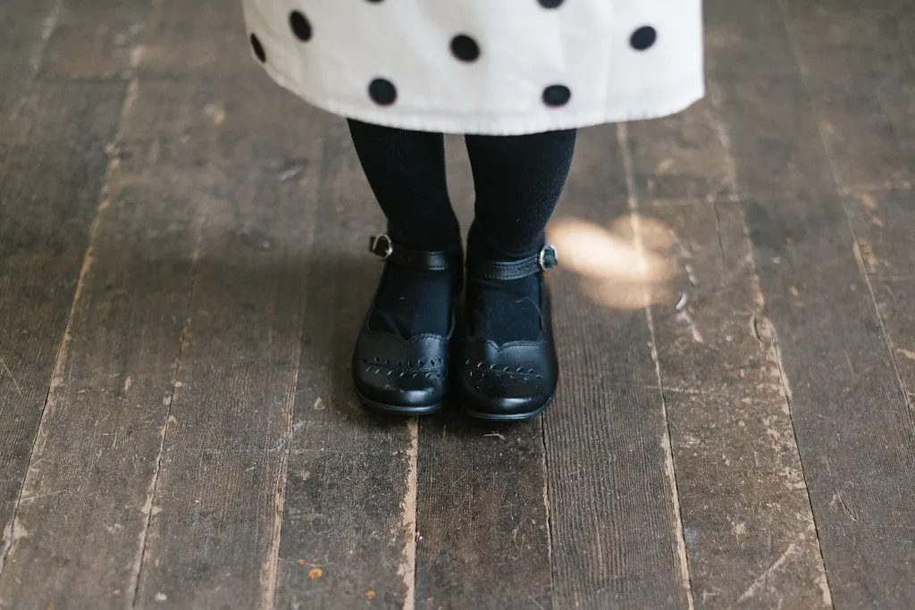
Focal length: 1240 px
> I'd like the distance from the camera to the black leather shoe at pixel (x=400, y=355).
The estimated depth of the black leather shoe at pixel (x=400, y=355) from the camera is 887 mm.
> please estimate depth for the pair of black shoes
The distance from the camera to the pair of black shoes is 900 mm.
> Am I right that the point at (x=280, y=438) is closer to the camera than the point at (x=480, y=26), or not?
no
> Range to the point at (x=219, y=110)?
The depth of the point at (x=219, y=110) is 1132 mm.
